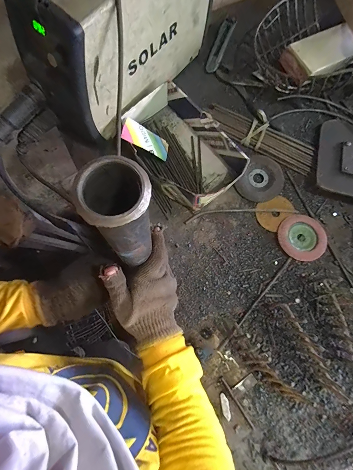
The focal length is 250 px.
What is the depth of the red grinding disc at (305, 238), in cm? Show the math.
Opposite edges: (277, 238), (327, 238)
True span ≈ 9.5 cm
Span in the image = 327 − 277 = 50 px
Distance from the camera = focal length × true span ÷ span in the image = 250 × 9.5 ÷ 50 = 47.5 cm
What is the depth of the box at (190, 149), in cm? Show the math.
Opposite edges: (141, 99), (217, 198)
True span ≈ 23.9 cm
Span in the image = √((217 − 141)² + (198 − 99)²) = 125 px
Distance from the camera = focal length × true span ÷ span in the image = 250 × 23.9 ÷ 125 = 47.8 cm
